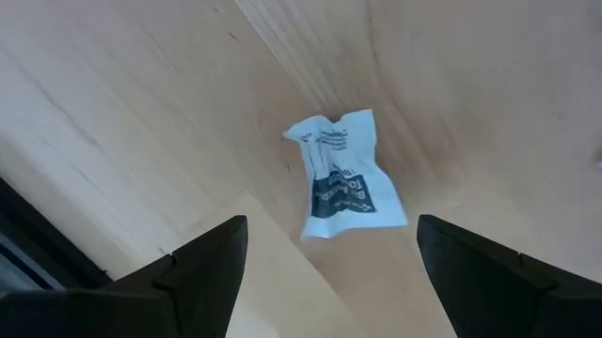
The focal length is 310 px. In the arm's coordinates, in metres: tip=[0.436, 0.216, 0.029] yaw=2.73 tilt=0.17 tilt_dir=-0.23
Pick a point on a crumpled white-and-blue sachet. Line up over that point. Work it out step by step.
Crumpled white-and-blue sachet: pixel (343, 178)
Spot straight below the gripper: (335, 201)
Offset right in the image ≈ 0.003 m
Offset up in the image ≈ 0.010 m
Image right, in the arm's axes = (cos(yaw), sin(yaw)) = (cos(2.73), sin(2.73)) = (-0.916, 0.400)
Image up, in the arm's axes = (-sin(yaw), cos(yaw)) = (-0.400, -0.916)
Move = offset right × image right + offset up × image up = 0.003 × (-0.916, 0.400) + 0.010 × (-0.400, -0.916) = (-0.007, -0.008) m
Goal = tip + move = (0.436, 0.216) + (-0.007, -0.008) = (0.429, 0.208) m
Distance to move = √((-0.007)² + (-0.008)²) = 0.011 m
Lined up to begin with (within 0.02 m)? 0.011 < 0.02, so yes
